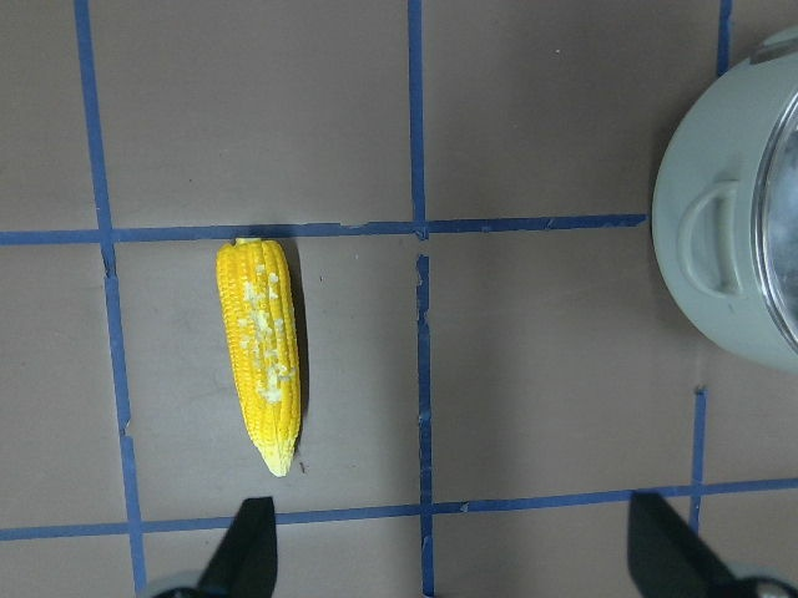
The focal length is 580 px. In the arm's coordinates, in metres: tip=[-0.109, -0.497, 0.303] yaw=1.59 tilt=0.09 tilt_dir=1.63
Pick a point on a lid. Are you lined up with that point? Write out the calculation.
Lid: at (777, 186)
Where the gripper would land: (386, 332)
Error right in the picture ≈ 0.224 m
Error up in the picture ≈ 0.100 m
Picture right, in the arm's axes = (cos(yaw), sin(yaw)) = (cos(1.59), sin(1.59)) = (-0.019, 1.000)
Picture up, in the arm's axes = (-sin(yaw), cos(yaw)) = (-1.000, -0.019)
Move = error right · picture right + error up · picture up = 0.224 · (-0.019, 1.000) + 0.100 · (-1.000, -0.019) = (-0.104, 0.222) m
New position = tip + move = (-0.109, -0.497) + (-0.104, 0.222) = (-0.213, -0.275) m
Length of the move = √((-0.104)² + 0.222²) = 0.245 m
Lined up (within 0.02 m)? 0.245 ≥ 0.02, so no
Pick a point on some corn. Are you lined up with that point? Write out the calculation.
Corn: at (253, 279)
Where the gripper would land: (386, 332)
Error right in the picture ≈ -0.094 m
Error up in the picture ≈ 0.049 m
Picture right, in the arm's axes = (cos(yaw), sin(yaw)) = (cos(1.59), sin(1.59)) = (-0.019, 1.000)
Picture up, in the arm's axes = (-sin(yaw), cos(yaw)) = (-1.000, -0.019)
Move = error right · picture right + error up · picture up = -0.094 · (-0.019, 1.000) + 0.049 · (-1.000, -0.019) = (-0.047, -0.095) m
New position = tip + move = (-0.109, -0.497) + (-0.047, -0.095) = (-0.156, -0.592) m
Length of the move = √((-0.047)² + (-0.095)²) = 0.106 m
Lined up (within 0.02 m)? 0.106 ≥ 0.02, so no
